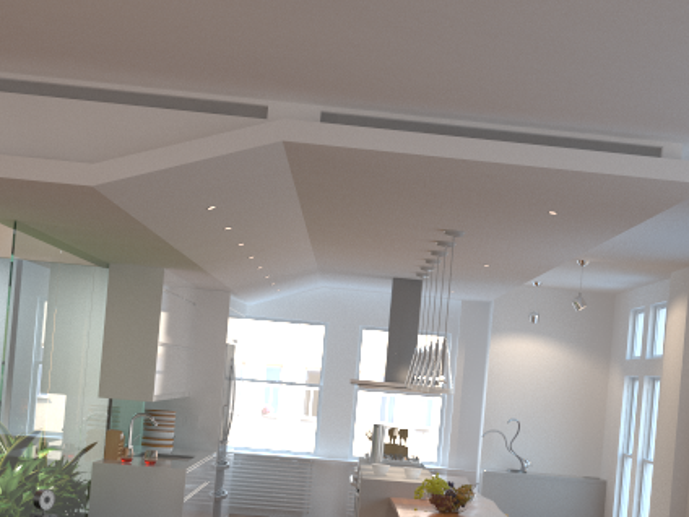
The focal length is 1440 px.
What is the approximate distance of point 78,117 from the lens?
241 inches

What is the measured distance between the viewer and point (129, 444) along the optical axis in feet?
39.1

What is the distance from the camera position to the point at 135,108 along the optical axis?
612 cm

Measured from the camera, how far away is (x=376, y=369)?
1594 cm

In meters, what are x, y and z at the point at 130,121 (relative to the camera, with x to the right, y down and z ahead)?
(-0.87, -0.55, 6.12)

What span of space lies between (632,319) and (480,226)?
6.42 metres

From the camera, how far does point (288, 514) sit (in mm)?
15681

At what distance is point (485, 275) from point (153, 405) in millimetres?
3338

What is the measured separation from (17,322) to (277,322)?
8.01 metres

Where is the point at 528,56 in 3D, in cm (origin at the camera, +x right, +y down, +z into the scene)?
(61, -67, 483)

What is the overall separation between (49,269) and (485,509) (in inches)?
143

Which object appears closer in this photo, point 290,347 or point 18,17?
point 18,17

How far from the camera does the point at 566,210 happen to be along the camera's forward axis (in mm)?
7277

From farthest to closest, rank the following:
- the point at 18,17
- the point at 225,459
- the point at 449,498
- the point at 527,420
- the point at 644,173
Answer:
the point at 527,420
the point at 225,459
the point at 449,498
the point at 644,173
the point at 18,17

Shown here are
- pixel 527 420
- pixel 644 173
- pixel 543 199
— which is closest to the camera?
pixel 644 173

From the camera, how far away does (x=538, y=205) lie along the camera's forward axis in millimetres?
7196

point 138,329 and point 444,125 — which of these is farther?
point 138,329

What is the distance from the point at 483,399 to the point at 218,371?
11.5 ft

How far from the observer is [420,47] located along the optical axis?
16.0ft

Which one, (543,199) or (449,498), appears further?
(449,498)

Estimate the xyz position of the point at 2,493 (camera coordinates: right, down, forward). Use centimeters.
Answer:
(-184, 128, 796)

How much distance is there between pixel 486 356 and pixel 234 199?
28.1 ft

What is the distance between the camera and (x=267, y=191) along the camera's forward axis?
7319 millimetres
